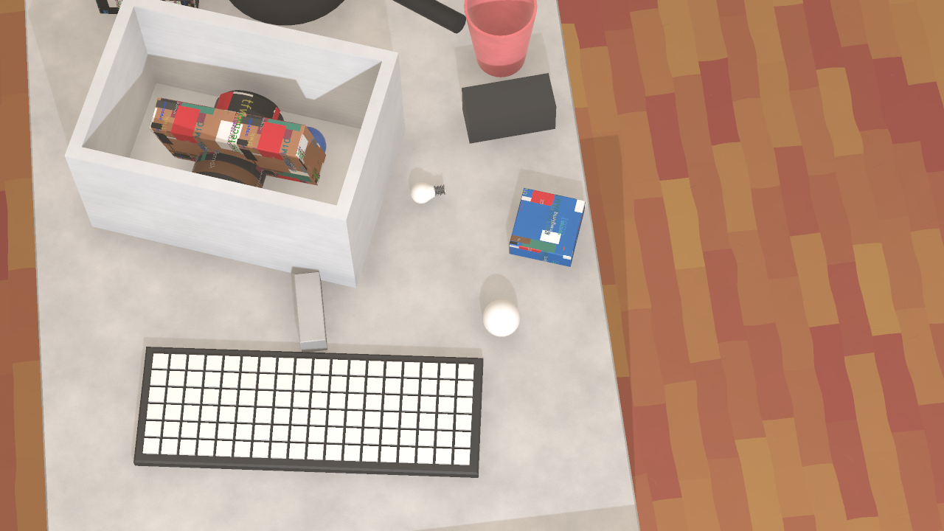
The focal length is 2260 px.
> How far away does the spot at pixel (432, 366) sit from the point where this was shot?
2.38 m
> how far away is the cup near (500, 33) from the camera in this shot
2.55 m
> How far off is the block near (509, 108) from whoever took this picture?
2.46 m
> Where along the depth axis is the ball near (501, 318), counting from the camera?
2.38 m
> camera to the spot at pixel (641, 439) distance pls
3.06 m
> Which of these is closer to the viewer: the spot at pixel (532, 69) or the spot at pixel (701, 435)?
the spot at pixel (532, 69)
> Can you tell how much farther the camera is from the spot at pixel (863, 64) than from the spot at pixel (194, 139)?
0.91 m
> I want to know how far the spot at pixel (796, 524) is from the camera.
3.01 m
